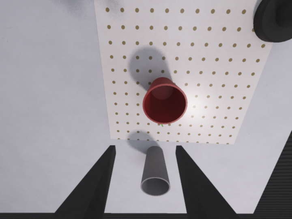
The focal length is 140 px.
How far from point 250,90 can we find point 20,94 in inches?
21.91

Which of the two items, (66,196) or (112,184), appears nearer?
(112,184)

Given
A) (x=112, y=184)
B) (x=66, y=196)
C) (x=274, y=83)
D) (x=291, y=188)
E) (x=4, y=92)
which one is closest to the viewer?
(x=274, y=83)

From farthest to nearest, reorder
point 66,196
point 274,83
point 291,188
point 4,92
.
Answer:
point 291,188, point 66,196, point 4,92, point 274,83

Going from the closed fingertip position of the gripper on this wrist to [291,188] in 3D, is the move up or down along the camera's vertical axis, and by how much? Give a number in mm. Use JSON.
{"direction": "down", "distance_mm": 895}

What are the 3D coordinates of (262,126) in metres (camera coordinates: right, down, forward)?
(0.301, 0.044, 0.368)

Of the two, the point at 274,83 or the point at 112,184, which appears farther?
the point at 112,184

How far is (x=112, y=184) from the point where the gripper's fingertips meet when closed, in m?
0.452

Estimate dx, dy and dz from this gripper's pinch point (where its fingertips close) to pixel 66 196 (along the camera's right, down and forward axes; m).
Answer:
(-0.311, 0.301, 0.419)

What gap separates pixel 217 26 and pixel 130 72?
19.3 cm

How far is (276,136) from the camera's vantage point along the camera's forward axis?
1.251ft

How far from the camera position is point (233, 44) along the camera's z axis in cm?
28.2

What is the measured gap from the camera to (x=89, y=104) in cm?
36.3

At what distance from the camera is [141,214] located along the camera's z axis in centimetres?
210.6

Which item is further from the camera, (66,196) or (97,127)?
(66,196)

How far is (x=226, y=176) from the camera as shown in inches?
18.13

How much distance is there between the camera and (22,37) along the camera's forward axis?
297 mm

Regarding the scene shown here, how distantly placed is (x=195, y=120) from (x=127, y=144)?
0.663 ft

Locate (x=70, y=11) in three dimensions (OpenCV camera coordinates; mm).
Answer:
(-144, -187, 272)

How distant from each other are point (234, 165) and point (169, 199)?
0.264m

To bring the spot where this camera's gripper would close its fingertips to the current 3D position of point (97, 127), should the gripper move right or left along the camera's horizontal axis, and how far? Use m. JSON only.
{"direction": "left", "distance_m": 0.134}

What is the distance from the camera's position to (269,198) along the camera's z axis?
5.907 ft

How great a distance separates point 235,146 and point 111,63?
1.311 feet

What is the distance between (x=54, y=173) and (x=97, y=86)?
1.227 ft

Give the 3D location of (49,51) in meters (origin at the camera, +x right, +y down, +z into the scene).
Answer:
(-0.209, -0.125, 0.308)

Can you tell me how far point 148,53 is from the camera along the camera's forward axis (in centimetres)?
29.8

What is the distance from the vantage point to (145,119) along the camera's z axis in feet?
1.222
